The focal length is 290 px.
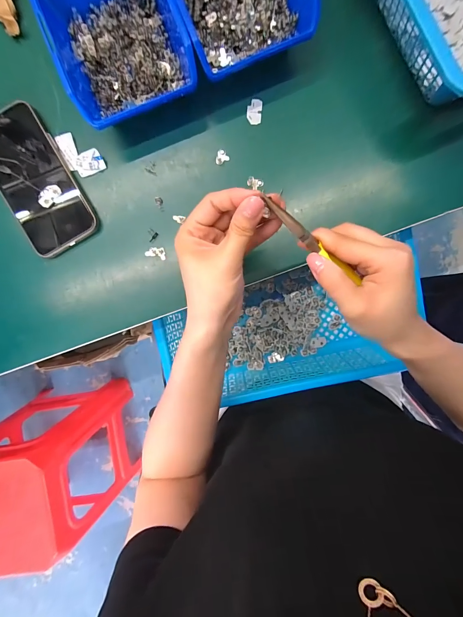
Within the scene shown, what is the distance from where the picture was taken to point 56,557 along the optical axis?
67.4cm

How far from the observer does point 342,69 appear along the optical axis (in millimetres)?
331

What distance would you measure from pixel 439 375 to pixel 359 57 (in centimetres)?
35.1

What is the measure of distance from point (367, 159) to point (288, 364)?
0.30m

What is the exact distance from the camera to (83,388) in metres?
1.09

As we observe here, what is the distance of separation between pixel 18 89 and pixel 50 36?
10.7 centimetres

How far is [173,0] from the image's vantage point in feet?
0.84

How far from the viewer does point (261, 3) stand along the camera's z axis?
29.3 centimetres

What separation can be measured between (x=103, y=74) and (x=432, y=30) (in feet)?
1.03

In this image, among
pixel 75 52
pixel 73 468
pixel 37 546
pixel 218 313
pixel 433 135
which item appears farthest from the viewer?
pixel 73 468

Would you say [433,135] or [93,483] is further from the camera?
[93,483]

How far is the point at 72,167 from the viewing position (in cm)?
32.9

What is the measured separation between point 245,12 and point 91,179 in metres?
0.24

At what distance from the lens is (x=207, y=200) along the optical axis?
231mm

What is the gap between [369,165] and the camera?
0.36 metres

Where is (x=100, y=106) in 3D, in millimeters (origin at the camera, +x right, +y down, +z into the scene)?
(-136, -210, 302)

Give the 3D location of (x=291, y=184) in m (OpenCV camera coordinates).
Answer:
(0.080, -0.166, 0.389)

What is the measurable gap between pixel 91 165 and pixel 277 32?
9.34 inches

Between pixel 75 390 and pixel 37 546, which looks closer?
pixel 37 546

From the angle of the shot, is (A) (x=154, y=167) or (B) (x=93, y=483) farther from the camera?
(B) (x=93, y=483)

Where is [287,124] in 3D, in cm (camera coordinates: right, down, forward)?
(7.0, -23.1, 36.3)

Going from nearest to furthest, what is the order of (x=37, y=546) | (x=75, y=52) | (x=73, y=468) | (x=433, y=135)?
(x=75, y=52) < (x=433, y=135) < (x=37, y=546) < (x=73, y=468)

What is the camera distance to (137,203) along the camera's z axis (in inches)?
12.94
